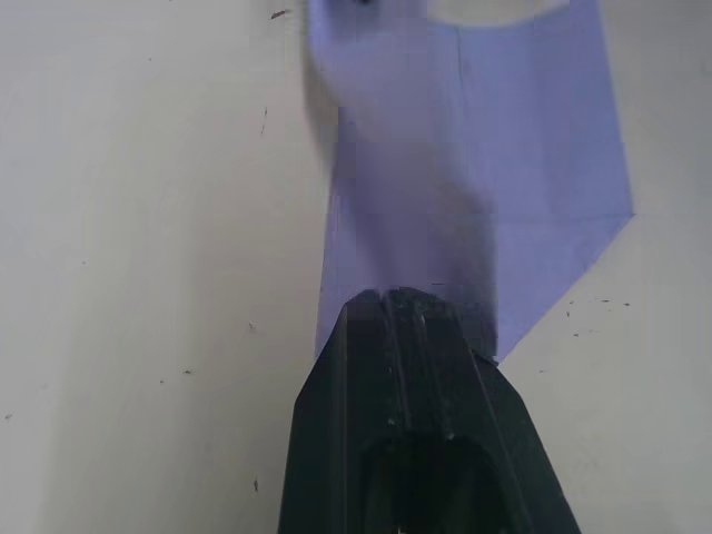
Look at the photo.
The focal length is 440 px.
* **depth to pixel 477,56:** 5.0 inches
* **depth of pixel 136,412:** 4.4 inches
* **more distant of pixel 605,50 / pixel 275,342:** pixel 605,50
